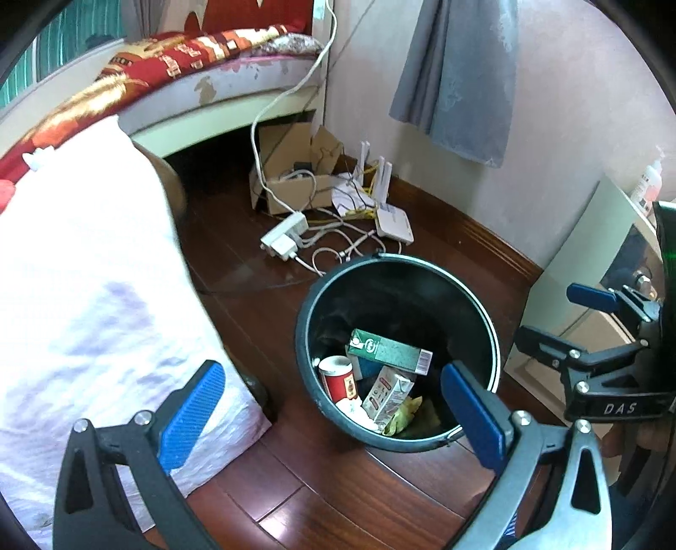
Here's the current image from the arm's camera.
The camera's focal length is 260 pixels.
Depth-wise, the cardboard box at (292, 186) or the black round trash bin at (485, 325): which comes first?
the black round trash bin
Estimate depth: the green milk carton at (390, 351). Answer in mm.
376 mm
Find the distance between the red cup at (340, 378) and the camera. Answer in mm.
379 mm
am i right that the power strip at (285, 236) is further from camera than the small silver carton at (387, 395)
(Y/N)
Y
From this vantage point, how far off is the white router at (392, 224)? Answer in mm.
707 mm
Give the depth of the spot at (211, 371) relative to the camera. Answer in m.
0.097 m
